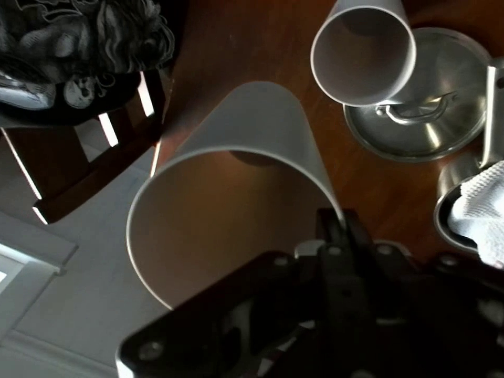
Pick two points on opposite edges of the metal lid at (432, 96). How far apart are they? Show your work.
True size ~ 18.8 cm
Edges: (379, 154), (480, 45)
Size in pixels = sqrt((480 - 379)**2 + (154 - 45)**2) = 149 px
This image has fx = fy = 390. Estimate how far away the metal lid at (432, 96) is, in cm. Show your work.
Distance from the camera = focal length * true size / size in pixels = 390 * 18.8 / 149 = 49.2 cm
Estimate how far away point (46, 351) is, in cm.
108.2
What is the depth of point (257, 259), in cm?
12.2
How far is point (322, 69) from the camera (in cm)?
36.3
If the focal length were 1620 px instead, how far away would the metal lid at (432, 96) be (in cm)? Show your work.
Distance from the camera = focal length * true size / size in pixels = 1620 * 18.8 / 149 = 204.4 cm
